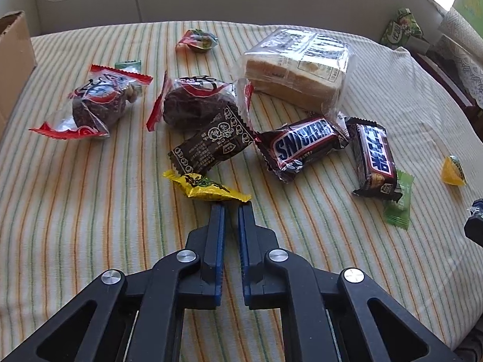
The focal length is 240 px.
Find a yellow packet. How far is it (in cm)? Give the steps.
Pixel: (197, 187)
Opposite edges: (175, 182), (250, 197)
Size in pixels = √((250 - 175)² + (197 - 182)²) = 76 px
Real size ≈ 4.3 cm
Distance from the camera = focal length · real size / size in pixels = 240 · 4.3 / 76 = 13.6 cm
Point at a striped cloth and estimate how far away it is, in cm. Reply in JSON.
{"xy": [72, 210], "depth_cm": 11.3}
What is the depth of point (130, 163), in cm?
14.1
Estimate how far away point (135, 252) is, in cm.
10.7
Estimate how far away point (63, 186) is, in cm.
12.1
